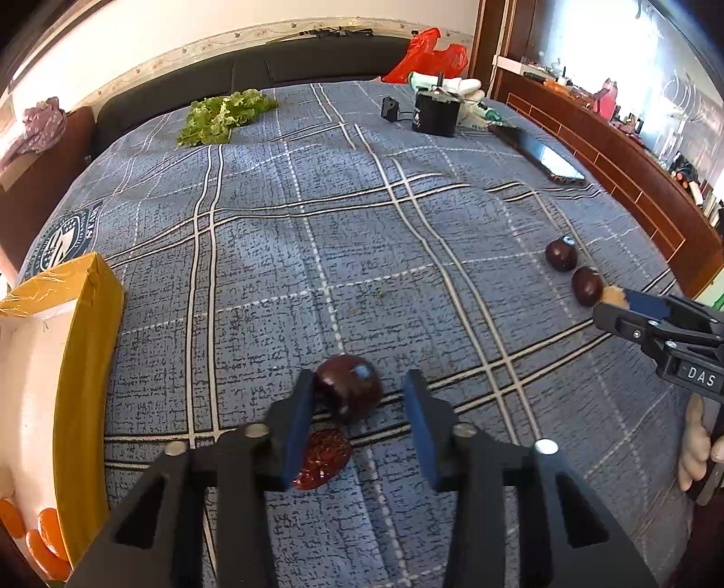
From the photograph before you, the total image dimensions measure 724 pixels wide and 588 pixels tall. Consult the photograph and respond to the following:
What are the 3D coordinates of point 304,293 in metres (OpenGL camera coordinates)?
(-0.031, 0.006, -0.154)

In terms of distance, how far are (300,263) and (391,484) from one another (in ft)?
0.424

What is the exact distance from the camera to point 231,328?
5.50 inches

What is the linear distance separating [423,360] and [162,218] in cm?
22.8

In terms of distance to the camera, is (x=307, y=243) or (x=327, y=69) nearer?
(x=307, y=243)

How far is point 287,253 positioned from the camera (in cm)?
16.7

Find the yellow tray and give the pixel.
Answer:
(86, 344)

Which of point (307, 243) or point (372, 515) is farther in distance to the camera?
point (307, 243)

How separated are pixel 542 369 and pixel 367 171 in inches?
7.65

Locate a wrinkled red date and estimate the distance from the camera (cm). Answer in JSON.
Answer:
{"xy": [322, 458], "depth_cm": 9.5}

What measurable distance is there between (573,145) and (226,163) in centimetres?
105.0

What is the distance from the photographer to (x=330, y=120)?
12.12 inches

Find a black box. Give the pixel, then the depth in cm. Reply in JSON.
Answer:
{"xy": [435, 113], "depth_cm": 26.5}

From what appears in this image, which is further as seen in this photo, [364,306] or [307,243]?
[307,243]

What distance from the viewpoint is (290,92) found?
0.381 meters

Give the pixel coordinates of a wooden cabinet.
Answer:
[634, 172]

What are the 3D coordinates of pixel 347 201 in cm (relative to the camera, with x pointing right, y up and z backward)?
(-1.0, 7.9, -20.3)

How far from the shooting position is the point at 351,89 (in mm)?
391

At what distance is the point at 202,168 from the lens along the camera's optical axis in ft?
0.755

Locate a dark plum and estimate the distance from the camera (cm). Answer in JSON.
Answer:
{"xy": [349, 388], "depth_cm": 10.7}

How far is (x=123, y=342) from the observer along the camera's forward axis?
12.8cm

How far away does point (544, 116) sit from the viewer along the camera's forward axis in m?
0.713
